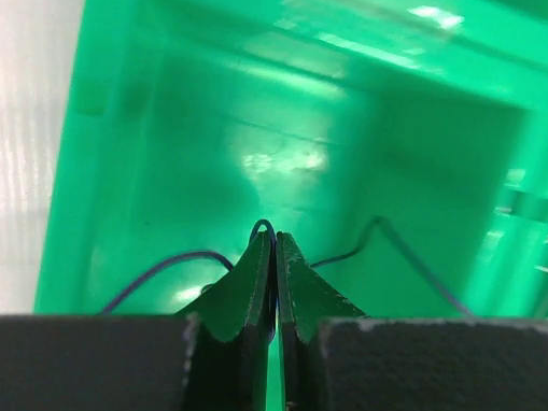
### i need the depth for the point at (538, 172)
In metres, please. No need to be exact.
0.12 m from the camera.

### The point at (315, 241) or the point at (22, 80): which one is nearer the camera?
The point at (22, 80) is closest.

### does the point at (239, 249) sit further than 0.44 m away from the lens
No

